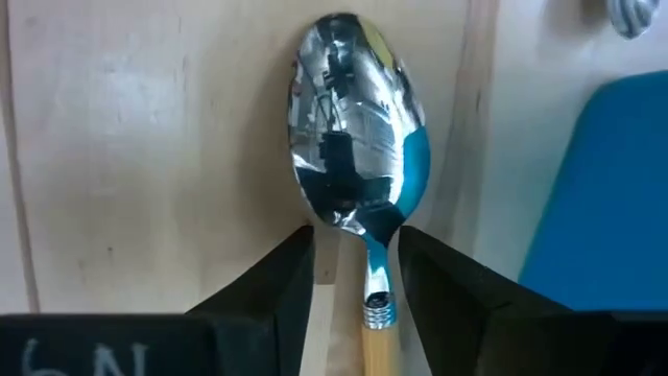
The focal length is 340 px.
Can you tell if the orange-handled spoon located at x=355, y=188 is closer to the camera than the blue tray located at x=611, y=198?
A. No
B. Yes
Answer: B.
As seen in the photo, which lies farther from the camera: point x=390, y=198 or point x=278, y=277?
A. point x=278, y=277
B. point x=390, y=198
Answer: B.
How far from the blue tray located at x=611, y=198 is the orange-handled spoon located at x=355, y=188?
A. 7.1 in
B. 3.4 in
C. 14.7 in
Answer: B.
